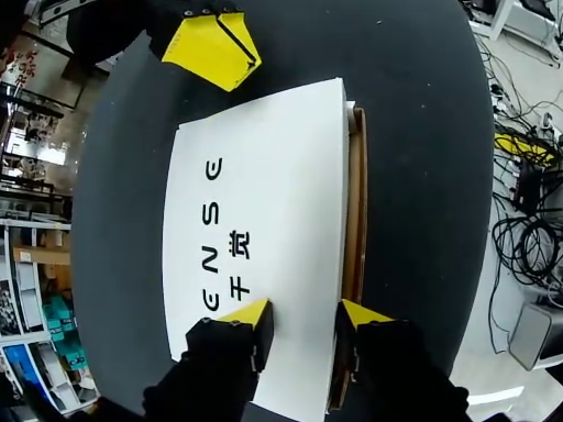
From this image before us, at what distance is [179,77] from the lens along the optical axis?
9.41 inches

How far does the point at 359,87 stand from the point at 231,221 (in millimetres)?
137

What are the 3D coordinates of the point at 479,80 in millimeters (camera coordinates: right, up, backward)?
(161, 113, -117)

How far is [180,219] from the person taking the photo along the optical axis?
14.5 cm

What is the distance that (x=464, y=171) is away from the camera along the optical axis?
123mm

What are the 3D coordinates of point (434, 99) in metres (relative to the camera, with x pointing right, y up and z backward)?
(0.113, 0.087, -0.133)

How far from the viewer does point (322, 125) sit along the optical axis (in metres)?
0.10

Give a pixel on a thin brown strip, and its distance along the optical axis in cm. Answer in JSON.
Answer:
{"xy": [356, 212], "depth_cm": 12.5}

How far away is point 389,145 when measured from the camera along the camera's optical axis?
144 mm

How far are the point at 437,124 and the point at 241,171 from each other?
13.9 cm

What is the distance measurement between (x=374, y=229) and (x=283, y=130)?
8.6cm

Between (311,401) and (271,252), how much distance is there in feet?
0.29

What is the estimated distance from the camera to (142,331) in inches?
9.07

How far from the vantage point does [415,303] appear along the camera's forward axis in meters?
0.13

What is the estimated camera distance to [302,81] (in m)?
0.17

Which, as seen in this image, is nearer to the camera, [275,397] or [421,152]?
[275,397]

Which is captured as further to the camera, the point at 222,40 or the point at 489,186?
the point at 489,186

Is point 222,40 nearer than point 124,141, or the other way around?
point 222,40
